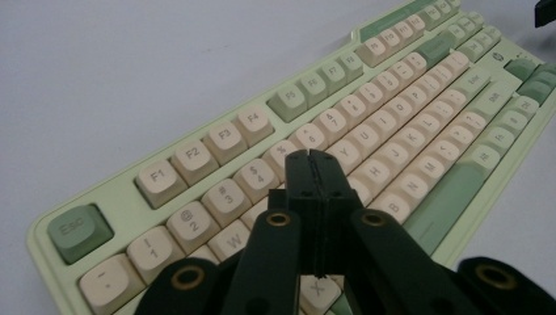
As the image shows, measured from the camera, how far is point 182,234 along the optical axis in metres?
0.121

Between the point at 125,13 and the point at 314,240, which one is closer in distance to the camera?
the point at 314,240

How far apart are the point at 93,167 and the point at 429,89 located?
22.5 centimetres

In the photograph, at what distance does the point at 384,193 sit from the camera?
15.2cm

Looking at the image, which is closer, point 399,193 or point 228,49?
point 399,193

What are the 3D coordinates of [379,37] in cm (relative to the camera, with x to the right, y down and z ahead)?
(7.6, -9.0, 21.2)

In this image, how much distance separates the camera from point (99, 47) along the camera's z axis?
23.1cm

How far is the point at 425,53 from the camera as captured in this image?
0.700ft

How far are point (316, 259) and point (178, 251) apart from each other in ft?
0.230

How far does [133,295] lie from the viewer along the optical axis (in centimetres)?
11.2

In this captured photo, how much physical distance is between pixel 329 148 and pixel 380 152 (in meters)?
0.031

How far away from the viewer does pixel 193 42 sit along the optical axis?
0.806 feet

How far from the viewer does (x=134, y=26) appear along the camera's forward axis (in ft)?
0.820

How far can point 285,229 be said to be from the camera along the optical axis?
0.065m

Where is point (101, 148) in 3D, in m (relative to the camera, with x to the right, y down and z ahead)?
(-0.112, -0.006, 0.180)

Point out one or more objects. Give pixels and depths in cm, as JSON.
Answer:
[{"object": "keyboard", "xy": [395, 131], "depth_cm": 17.8}]

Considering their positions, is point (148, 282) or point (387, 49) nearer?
point (148, 282)
